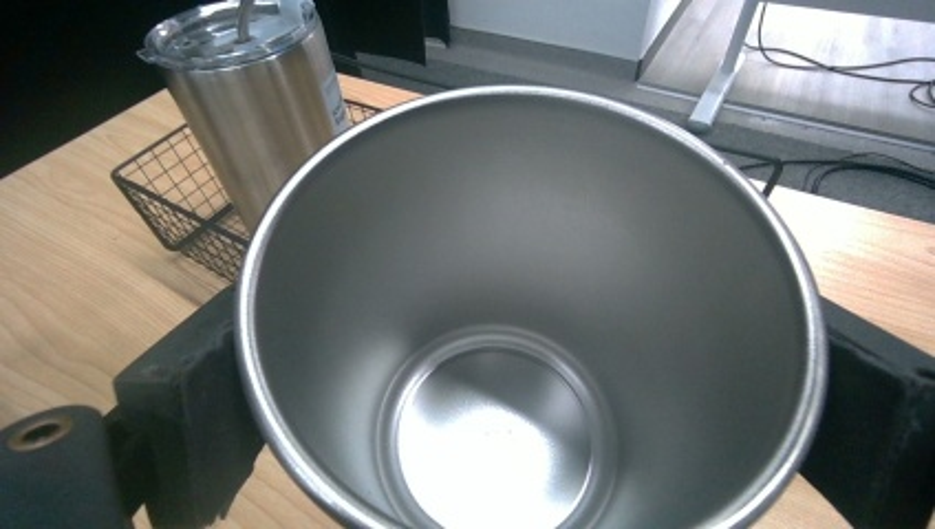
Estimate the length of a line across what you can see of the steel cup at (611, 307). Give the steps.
True size ~ 8.0 cm
Edges: (237, 307), (819, 307)
Apparent size = 819 - 237 = 582 px
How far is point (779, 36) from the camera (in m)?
1.851
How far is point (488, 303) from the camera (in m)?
0.113
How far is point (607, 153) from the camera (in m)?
0.089
